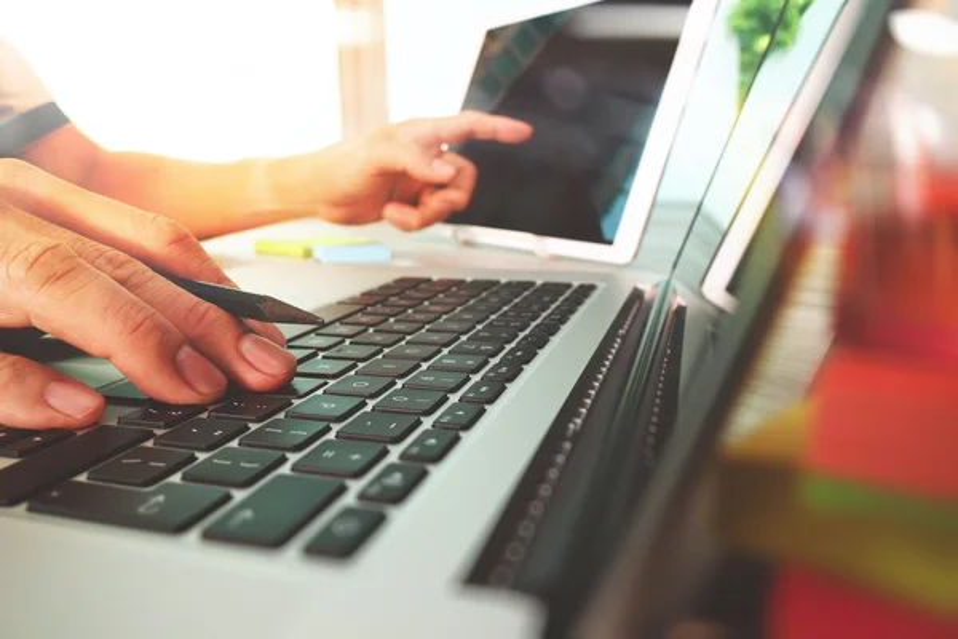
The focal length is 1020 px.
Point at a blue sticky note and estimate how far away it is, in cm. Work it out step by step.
Position in the image: (353, 253)
Edge pixels: (313, 254), (391, 253)
Apparent span = √((391 − 313)² + (254 − 253)²) = 78 px
Real span ≈ 4.3 cm
Distance from the camera = focal length × real span ÷ apparent span = 1020 × 4.3 ÷ 78 = 56.2 cm
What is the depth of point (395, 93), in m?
0.666
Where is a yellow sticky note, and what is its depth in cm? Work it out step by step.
Position in the image: (304, 245)
Edge pixels: (256, 250), (371, 240)
Apparent span = √((371 − 256)² + (250 − 240)²) = 115 px
Real span ≈ 6.4 cm
Distance from the camera = focal length × real span ÷ apparent span = 1020 × 6.4 ÷ 115 = 56.8 cm
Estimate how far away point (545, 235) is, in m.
0.564
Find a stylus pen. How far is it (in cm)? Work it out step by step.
Position in the image: (246, 302)
Edge pixels: (160, 273), (324, 323)
Apparent span = √((324 − 160)² + (323 − 273)²) = 171 px
Real span ≈ 5.3 cm
Distance from the camera = focal length × real span ÷ apparent span = 1020 × 5.3 ÷ 171 = 31.6 cm
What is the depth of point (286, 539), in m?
0.253
